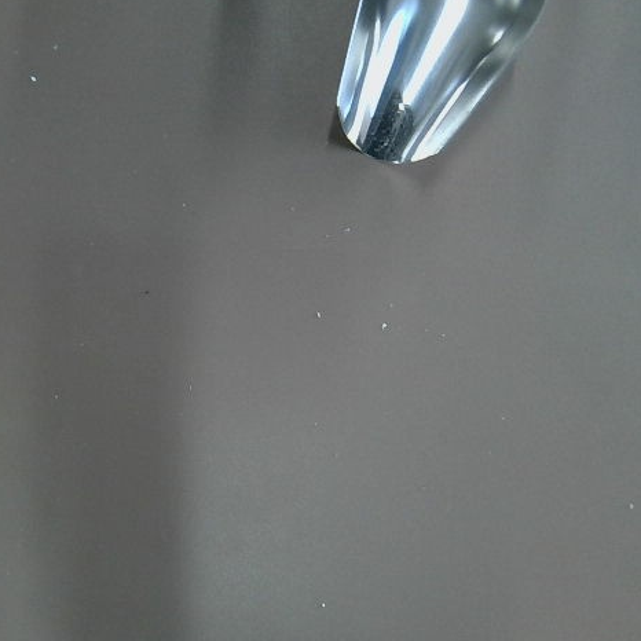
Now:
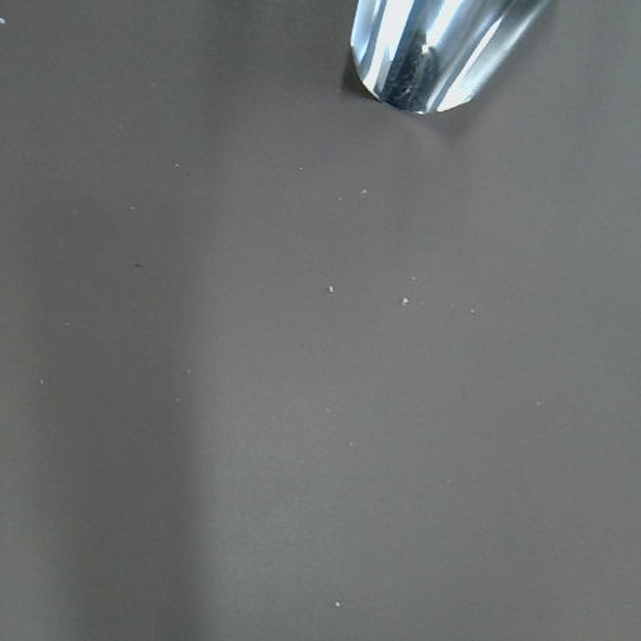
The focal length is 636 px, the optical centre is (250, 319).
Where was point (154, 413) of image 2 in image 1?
[158, 426]
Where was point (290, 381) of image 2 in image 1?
[282, 397]
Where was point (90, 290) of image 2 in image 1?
[102, 314]
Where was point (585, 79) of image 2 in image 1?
[538, 135]
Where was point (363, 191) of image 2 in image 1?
[347, 229]
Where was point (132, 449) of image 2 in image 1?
[137, 459]
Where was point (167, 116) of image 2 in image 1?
[175, 161]
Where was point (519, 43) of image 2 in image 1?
[480, 104]
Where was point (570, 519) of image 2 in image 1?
[534, 525]
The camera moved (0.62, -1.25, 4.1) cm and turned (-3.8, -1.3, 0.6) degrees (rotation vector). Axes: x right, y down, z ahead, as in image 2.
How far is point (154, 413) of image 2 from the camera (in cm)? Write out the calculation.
Match in image 1: (158, 426)
Lens distortion: small
With the camera's turn undone = (158, 426) rotated by (3.8, 1.3, -0.6) degrees = (174, 384)
Disparity in y = 384 - 413 = -29 px
Pixels from centre = 384 - 319 = 65 px
Depth = (focal length * move down - pixels from centre * move ahead) / disparity = (636 * (-1.25) - 65 * 4.1) / (-29) = (-795 - 266.5) / (-29) = -1061.5 / (-29) = 36.6 cm
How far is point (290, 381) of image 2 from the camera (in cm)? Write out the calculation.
Match in image 1: (282, 397)
Lens distortion: small
With the camera's turn undone = (282, 397) rotated by (3.8, 1.3, -0.6) degrees = (297, 354)
Disparity in y = 354 - 381 = -27 px
Pixels from centre = 354 - 319 = 35 px
Depth = (focal length * move down - pixels from centre * move ahead) / disparity = (636 * (-1.25) - 35 * 4.1) / (-27) = (-795 - 143.5) / (-27) = -938.5 / (-27) = 34.8 cm
